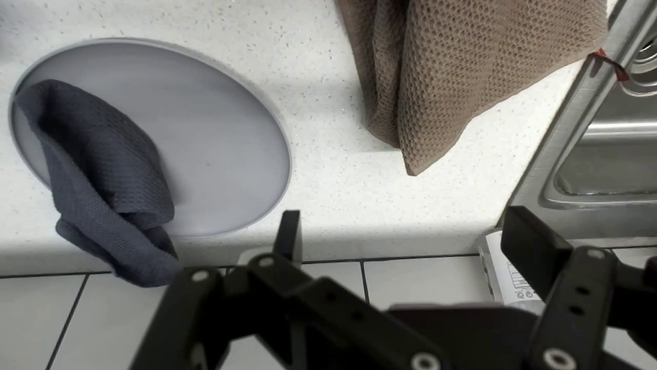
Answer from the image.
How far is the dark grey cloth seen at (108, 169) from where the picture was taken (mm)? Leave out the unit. 349
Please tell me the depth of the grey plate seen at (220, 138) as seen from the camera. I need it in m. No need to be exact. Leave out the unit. 0.39
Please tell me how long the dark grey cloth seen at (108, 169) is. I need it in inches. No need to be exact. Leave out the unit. 9
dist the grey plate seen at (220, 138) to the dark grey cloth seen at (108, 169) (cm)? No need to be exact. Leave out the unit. 11
